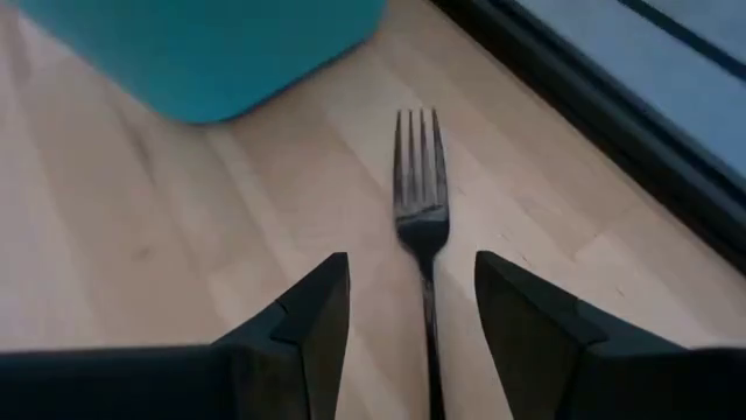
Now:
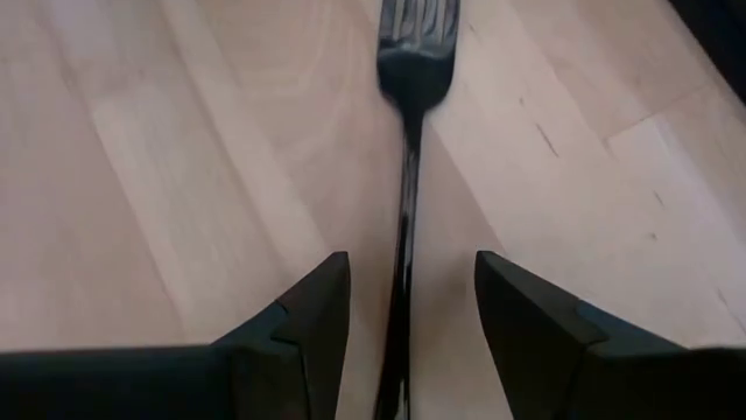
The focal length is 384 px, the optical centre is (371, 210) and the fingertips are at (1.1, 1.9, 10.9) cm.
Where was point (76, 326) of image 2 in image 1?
out of view
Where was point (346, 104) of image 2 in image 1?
[378, 258]
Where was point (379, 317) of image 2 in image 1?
[420, 401]
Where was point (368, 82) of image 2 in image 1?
[391, 240]
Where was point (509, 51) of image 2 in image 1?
[489, 202]
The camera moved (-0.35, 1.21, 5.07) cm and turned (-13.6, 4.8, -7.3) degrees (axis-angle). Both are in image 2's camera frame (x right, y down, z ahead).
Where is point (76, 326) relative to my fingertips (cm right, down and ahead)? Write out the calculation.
Same point in image 1: out of view, so can't triangulate
Estimated depth ≈ 10.4 cm
Right of the camera = (x - centre x) · depth / focal length = (76 - 371) · 10.4 / 384 = -8.0 cm
Down from the camera = (y - centre y) · depth / focal length = (326 - 210) · 10.4 / 384 = 3.1 cm
Offset = (right, down, depth) - fingertips = (-8.0, 3.1, 10.4) - (1.1, 1.9, 10.9) = (-9.1, 1.2, -0.5) cm
Between the fingers? no
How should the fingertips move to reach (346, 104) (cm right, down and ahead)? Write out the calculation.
Same point in image 1: (378, 258)
Lens distortion: small
With the camera's turn undone = (378, 258) rotated by (13.6, -4.8, 7.3) degrees = (345, 165)
Disparity in y = 165 - 104 = 61 px
Pixels from centre = 165 - 210 = -45 px
Depth = (focal length · move down - pixels from centre · move ahead) / disparity = (384 · 1.21 - (-45) · 5.07) / 61 = (464.64 - (-228.15)) / 61 = 692.79 / 61 = 11.4 cm
Right of the camera = (x - centre x) · depth / focal length = (346 - 371) · 11.4 / 384 = -0.7 cm
Down from the camera = (y - centre y) · depth / focal length = (104 - 210) · 11.4 / 384 = -3.1 cm
Offset = (right, down, depth) - fingertips = (-0.7, -3.1, 11.4) - (1.1, 1.9, 10.9) = (-1.8, -5.0, 0.5) cm
Between the fingers? no
